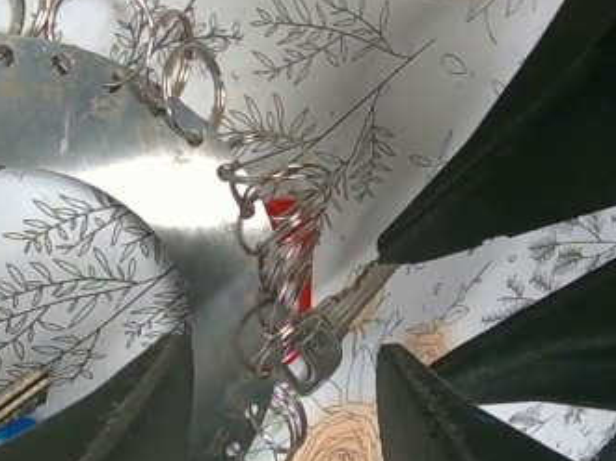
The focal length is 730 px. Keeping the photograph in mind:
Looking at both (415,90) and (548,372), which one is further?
(415,90)

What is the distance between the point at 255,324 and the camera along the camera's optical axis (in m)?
0.196

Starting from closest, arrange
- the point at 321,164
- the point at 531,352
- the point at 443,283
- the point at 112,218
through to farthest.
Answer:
1. the point at 531,352
2. the point at 112,218
3. the point at 321,164
4. the point at 443,283

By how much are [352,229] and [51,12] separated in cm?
10.1

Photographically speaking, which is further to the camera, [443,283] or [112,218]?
[443,283]

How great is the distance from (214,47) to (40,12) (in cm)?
4.2

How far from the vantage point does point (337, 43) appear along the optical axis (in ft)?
0.654

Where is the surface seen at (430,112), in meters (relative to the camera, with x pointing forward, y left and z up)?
(0.223, -0.037, 0.035)

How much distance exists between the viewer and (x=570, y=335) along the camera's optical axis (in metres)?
0.137

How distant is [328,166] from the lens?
206 millimetres

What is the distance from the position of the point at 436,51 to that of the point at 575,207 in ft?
0.215

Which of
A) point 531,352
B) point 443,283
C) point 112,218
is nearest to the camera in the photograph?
point 531,352

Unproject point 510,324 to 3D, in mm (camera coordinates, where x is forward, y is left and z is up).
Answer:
(149, -41, -19)

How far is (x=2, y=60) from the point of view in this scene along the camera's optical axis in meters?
0.150

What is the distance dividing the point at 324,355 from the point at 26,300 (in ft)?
0.291

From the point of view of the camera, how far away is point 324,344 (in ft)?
0.705

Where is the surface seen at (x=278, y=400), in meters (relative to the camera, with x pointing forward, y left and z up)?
(0.212, 0.009, -0.050)

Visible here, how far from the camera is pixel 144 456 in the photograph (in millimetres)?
97

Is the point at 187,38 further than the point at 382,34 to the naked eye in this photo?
No

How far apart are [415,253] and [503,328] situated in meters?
0.043

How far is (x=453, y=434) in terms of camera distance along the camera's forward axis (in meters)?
0.092

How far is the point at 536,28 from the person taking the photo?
0.795 feet

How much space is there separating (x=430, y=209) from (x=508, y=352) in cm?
4.3
